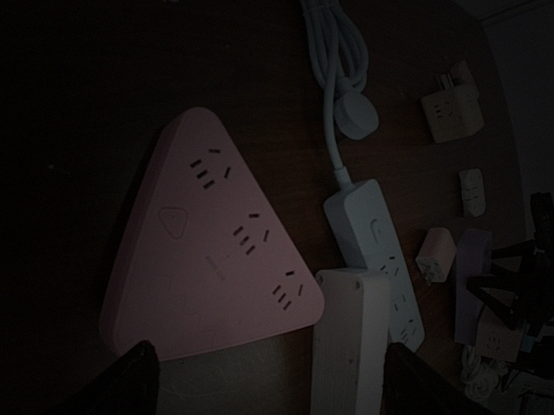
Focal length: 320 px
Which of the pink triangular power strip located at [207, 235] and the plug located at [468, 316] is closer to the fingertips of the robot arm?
The pink triangular power strip.
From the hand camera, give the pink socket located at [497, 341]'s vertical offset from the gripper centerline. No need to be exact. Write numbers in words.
Down by one hundred eighty-eight millimetres.
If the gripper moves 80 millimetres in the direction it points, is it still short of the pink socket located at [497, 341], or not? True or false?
True.
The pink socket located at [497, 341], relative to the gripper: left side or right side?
Right.
